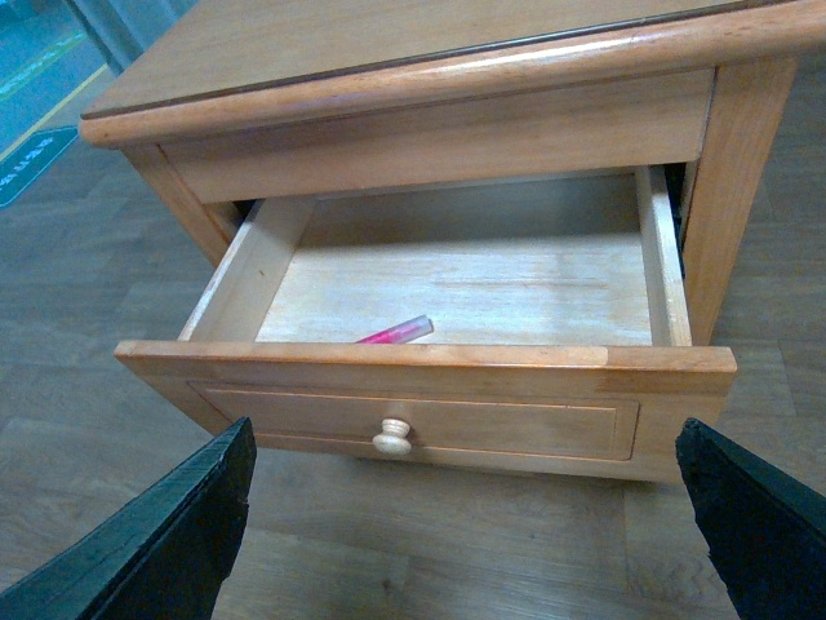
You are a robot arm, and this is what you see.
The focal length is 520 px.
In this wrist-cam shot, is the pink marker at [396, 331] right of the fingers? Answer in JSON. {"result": false}
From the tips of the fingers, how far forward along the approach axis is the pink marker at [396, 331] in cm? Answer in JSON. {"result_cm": 29.3}
